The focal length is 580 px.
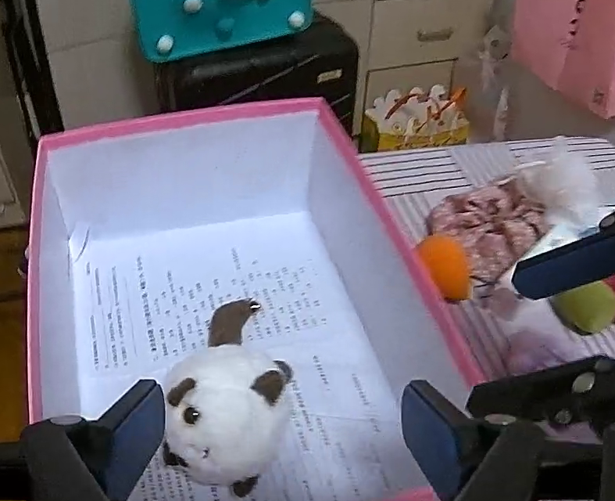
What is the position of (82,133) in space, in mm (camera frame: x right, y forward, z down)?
(-152, 372, -80)

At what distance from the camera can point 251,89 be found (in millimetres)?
966

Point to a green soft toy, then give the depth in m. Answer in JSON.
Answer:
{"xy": [588, 309], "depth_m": 0.402}

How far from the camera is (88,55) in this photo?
1020 mm

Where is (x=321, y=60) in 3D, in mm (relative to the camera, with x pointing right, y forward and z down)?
(27, 989, -332)

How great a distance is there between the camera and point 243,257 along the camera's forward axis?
0.446 m

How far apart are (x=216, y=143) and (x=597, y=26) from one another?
868 mm

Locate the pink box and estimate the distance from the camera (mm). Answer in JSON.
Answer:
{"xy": [193, 117], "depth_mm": 392}

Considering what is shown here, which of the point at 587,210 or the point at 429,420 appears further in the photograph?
the point at 587,210

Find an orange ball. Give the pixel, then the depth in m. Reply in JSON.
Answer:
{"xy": [447, 262], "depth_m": 0.418}

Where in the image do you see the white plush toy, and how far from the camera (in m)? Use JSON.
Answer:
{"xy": [228, 411], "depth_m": 0.278}

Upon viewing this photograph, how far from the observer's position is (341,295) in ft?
1.395

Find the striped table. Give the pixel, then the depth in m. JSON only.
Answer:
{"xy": [474, 168], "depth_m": 0.550}

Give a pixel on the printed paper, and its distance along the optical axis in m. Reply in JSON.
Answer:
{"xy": [193, 282], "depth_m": 0.426}

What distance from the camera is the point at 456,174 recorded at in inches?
21.26

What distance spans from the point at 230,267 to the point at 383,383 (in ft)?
0.478

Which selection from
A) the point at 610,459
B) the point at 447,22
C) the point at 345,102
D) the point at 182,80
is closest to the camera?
the point at 610,459

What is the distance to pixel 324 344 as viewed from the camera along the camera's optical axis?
39.5 centimetres

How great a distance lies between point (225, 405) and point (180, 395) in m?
0.023

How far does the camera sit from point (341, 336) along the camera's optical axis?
400 mm

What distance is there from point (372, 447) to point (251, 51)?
772mm

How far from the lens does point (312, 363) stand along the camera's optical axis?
0.384 metres

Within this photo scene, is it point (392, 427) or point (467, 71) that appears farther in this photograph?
point (467, 71)
